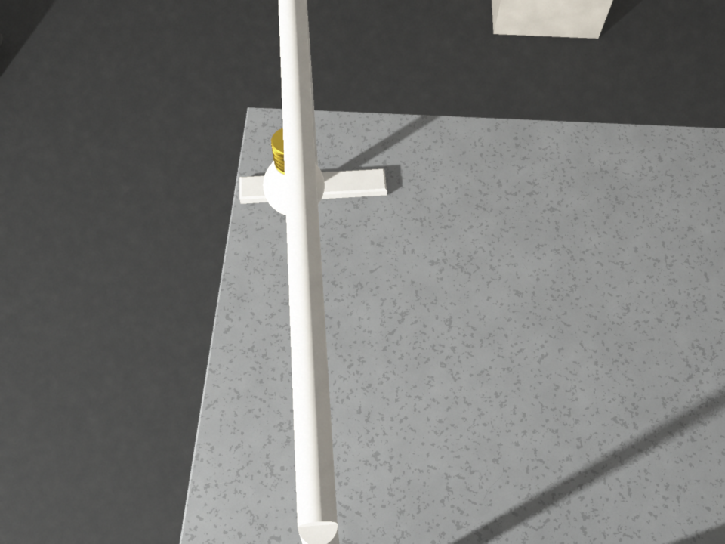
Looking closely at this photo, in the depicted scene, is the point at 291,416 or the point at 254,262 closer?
the point at 291,416

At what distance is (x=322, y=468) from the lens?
256 mm

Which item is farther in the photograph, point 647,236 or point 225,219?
point 225,219

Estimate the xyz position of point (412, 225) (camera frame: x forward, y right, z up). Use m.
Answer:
(0.807, 0.054, 0.050)

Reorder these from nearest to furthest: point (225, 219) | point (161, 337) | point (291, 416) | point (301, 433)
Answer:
1. point (301, 433)
2. point (291, 416)
3. point (161, 337)
4. point (225, 219)

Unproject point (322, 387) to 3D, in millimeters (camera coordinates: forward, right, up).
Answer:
(271, -15, -42)

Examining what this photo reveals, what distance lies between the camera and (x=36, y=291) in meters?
1.81

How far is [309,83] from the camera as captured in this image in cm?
34.4

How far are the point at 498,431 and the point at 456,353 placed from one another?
86mm

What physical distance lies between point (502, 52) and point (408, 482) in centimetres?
178.7

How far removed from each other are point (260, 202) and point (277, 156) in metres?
0.47

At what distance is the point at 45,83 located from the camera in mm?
2131

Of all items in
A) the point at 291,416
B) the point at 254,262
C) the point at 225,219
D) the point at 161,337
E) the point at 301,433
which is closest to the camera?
the point at 301,433

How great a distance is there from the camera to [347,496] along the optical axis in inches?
26.36

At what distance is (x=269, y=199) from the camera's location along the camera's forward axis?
37.0cm

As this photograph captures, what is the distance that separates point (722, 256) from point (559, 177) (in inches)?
7.44

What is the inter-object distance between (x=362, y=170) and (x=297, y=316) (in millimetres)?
559

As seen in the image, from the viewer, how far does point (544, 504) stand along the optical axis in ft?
2.19

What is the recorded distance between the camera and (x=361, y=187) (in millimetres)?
816

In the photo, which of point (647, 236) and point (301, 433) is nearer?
point (301, 433)

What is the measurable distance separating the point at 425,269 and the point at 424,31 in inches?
64.46

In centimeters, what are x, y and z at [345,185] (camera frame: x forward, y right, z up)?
(81.7, -1.9, 9.5)

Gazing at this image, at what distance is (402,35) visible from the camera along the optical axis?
2.24m
